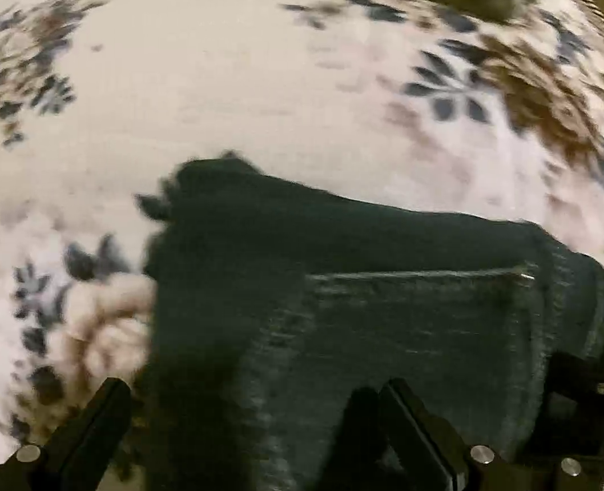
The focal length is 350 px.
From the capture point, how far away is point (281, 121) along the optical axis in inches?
7.50

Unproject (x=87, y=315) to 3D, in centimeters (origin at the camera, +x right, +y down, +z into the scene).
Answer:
(-12.0, 3.7, 16.6)

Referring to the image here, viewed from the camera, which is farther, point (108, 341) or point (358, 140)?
point (358, 140)

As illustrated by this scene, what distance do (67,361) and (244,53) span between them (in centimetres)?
22.2

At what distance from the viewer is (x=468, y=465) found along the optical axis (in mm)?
67

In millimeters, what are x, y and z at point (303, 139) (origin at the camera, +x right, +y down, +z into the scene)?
(2, -59, 189)

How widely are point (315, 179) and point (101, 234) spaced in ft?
0.402

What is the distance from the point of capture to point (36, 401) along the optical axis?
0.489 ft

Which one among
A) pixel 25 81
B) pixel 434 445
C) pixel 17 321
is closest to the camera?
pixel 434 445

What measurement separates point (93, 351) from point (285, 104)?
180 millimetres

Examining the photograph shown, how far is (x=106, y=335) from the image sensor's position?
0.165 meters

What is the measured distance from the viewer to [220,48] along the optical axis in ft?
0.668

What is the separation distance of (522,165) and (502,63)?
10.5 centimetres

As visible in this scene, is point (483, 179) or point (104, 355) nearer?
point (104, 355)

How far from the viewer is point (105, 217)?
173 millimetres

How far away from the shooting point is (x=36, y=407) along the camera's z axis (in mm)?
148

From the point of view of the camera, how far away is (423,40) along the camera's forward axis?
0.741ft

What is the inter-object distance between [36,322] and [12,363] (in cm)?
3.5

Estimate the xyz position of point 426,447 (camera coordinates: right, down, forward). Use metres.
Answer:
(0.035, 0.051, 0.077)

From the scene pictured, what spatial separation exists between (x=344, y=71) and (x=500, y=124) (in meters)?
0.115

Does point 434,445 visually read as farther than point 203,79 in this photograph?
No

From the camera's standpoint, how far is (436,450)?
0.073 metres

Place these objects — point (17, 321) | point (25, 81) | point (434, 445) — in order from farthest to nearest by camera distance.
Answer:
1. point (25, 81)
2. point (17, 321)
3. point (434, 445)
